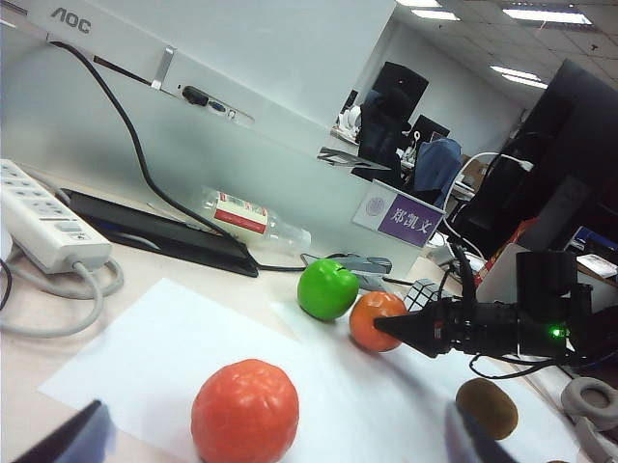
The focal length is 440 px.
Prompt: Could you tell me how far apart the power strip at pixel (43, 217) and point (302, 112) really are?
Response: 20.2 in

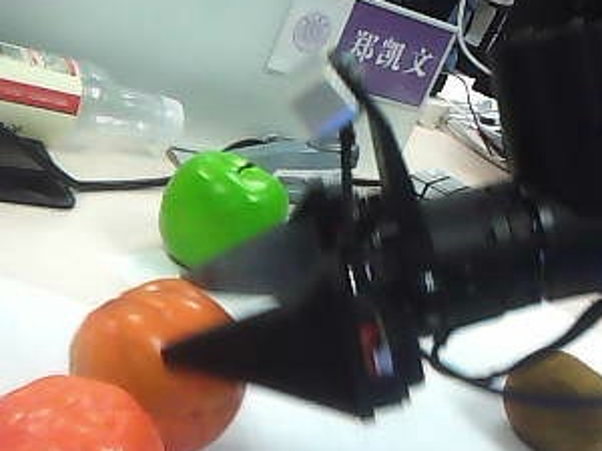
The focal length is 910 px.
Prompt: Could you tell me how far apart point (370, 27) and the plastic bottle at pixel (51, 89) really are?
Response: 11.8 in

